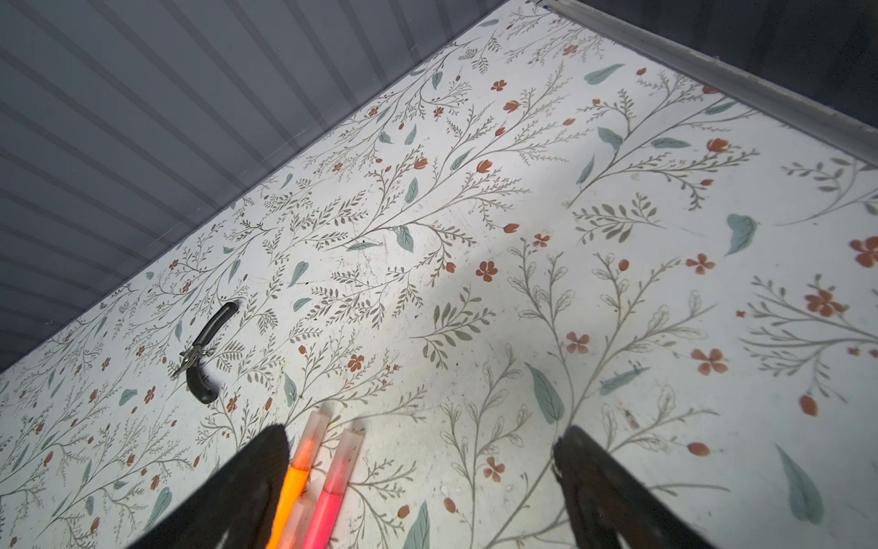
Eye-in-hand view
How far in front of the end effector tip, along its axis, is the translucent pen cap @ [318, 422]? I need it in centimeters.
Around 9.8 cm forward.
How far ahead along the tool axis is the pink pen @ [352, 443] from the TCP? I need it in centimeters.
8.0 cm along the approach axis.
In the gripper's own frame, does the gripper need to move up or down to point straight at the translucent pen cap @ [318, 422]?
The gripper should go down.
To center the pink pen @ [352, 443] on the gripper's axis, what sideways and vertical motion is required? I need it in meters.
Move the gripper 0.048 m to the left and 0.112 m down.
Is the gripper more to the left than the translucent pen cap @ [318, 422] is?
No.
